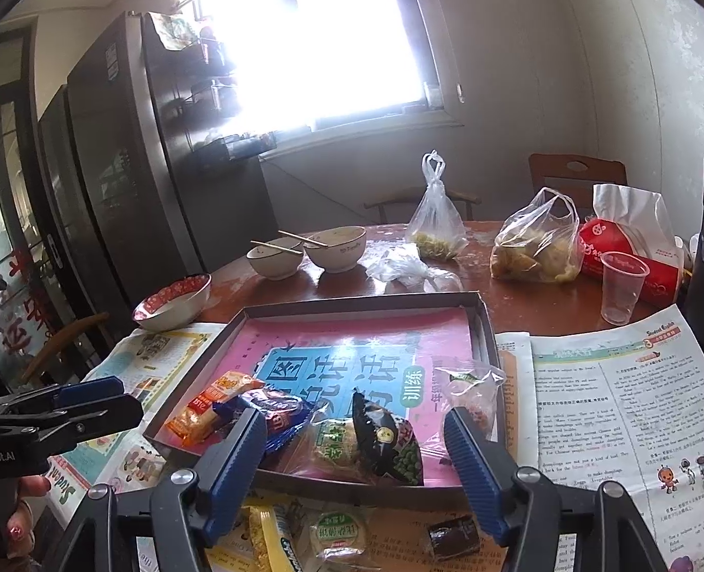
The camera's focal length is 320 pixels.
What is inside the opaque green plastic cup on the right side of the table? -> The cup is clear, and appears empty.
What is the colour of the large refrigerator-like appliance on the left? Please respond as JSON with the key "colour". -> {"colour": "dark grey"}
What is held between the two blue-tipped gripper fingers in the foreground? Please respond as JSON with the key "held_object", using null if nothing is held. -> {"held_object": null}
How far does the yellow bar near (279, 561) lie from the point of view of this shot? No need to be exact. Write numbers in words. -> Five inches
Less than 30 inches from the camera: is that where the red tissue pack near (607, 237) is? Yes or no? -> Yes
what is distance between the red tissue pack near (607, 237) and the shallow grey box near (482, 330)
No need to be exact. Write numbers in words. -> Eleven inches
Which object, the spot at (341, 97) or the shallow grey box near (482, 330), has more distance to the camera? -> The spot at (341, 97)
